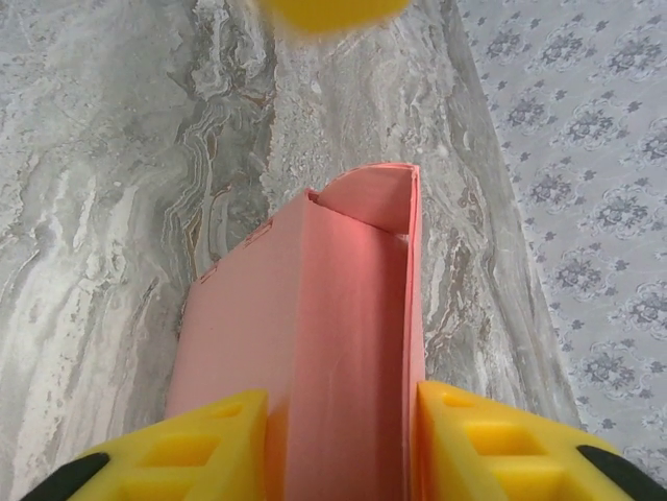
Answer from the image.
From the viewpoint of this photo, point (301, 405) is 8.6 centimetres away.
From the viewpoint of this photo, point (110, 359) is 15.6 centimetres away.
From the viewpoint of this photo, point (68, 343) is 14.8 centimetres away.
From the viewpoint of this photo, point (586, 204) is 50.2 centimetres away.
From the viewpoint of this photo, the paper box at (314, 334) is 9.5 centimetres away.
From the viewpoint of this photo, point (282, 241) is 11.6 centimetres away.
